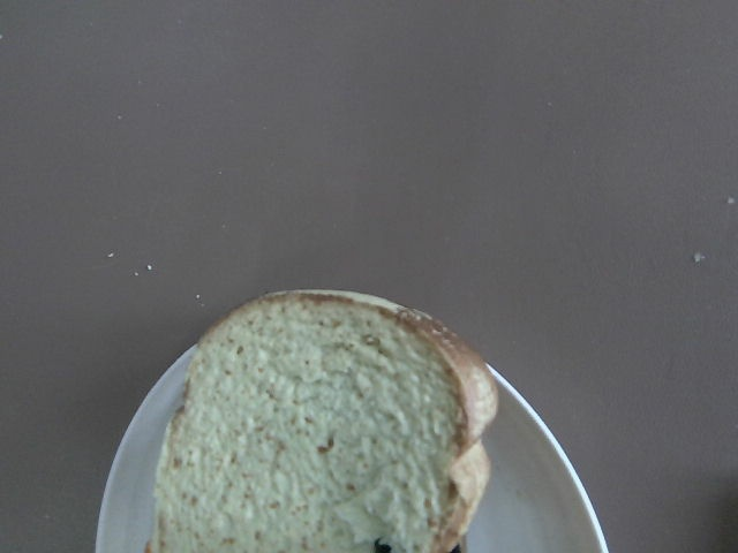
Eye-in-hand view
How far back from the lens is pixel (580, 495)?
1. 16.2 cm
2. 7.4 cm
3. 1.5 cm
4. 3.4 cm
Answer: 1. 16.2 cm
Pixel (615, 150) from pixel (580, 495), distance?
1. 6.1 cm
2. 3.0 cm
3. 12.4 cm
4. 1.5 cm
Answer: 3. 12.4 cm
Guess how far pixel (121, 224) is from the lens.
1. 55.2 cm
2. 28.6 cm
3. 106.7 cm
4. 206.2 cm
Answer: 2. 28.6 cm
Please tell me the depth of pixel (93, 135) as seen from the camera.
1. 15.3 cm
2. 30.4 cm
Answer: 2. 30.4 cm
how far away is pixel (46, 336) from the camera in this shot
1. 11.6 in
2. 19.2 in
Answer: 1. 11.6 in
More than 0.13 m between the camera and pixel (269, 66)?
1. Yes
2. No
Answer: 1. Yes
